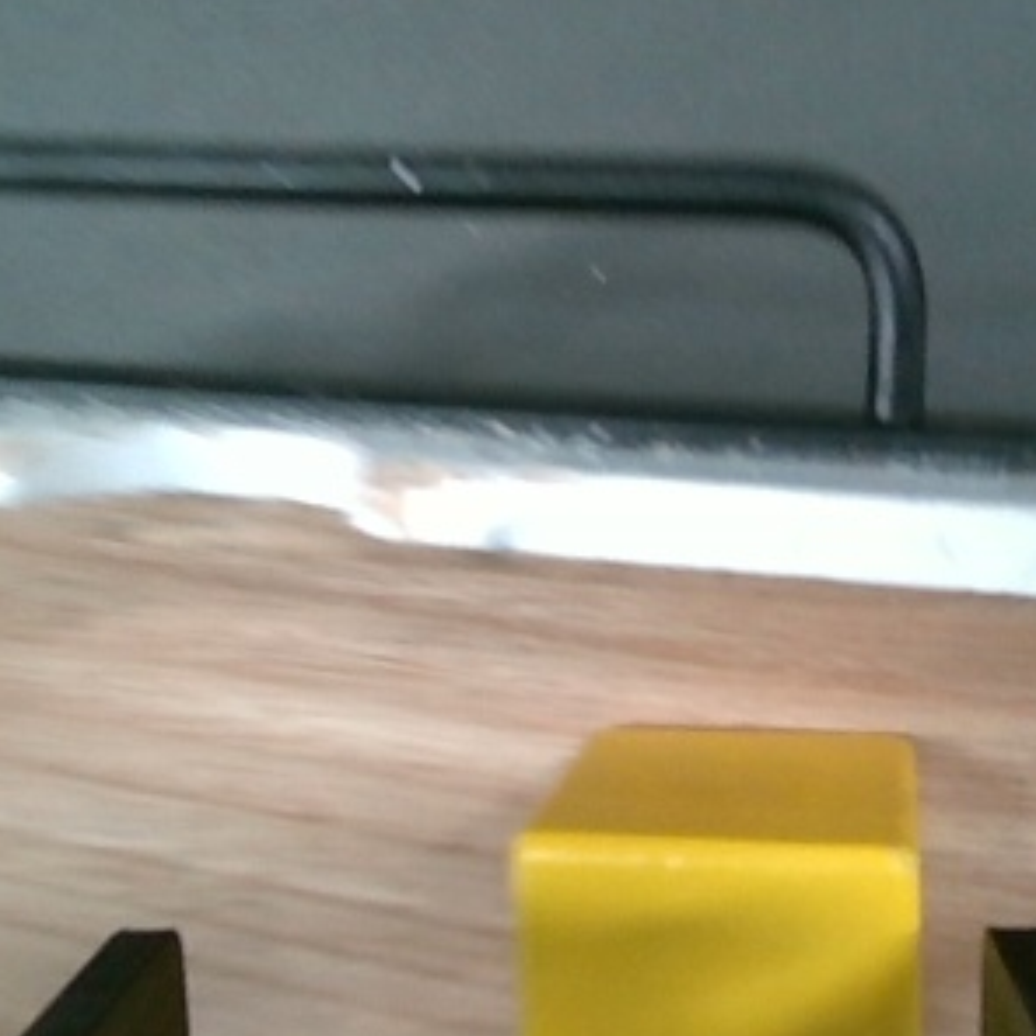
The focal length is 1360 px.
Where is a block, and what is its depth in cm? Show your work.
Pixel: (719, 978)
Edges: (519, 981), (922, 981)
Span in pixels = 922 - 519 = 403 px
True span ≈ 4.7 cm
Depth = focal length · true span / span in pixels = 1360 · 4.7 / 403 = 15.9 cm
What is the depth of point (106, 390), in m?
0.179
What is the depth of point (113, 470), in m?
0.155
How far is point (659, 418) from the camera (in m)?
0.169
